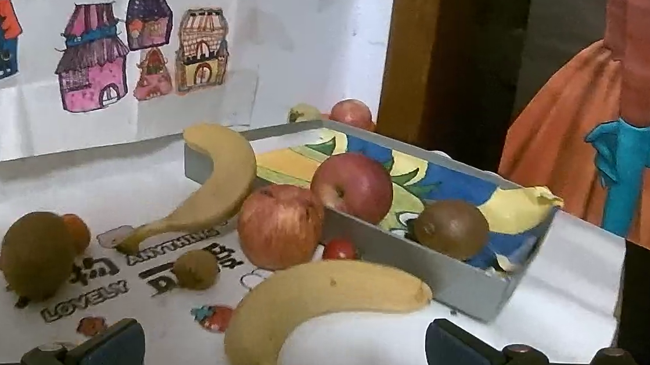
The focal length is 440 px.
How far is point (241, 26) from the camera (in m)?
0.509
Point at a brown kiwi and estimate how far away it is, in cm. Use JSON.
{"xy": [36, 257], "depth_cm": 24.0}
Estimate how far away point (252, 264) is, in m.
0.326
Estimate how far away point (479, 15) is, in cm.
70.7
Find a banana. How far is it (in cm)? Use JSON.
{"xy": [287, 299], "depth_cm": 25.2}
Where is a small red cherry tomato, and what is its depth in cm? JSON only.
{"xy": [333, 246], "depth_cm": 32.5}
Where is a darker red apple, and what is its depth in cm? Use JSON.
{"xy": [352, 183], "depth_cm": 33.6}
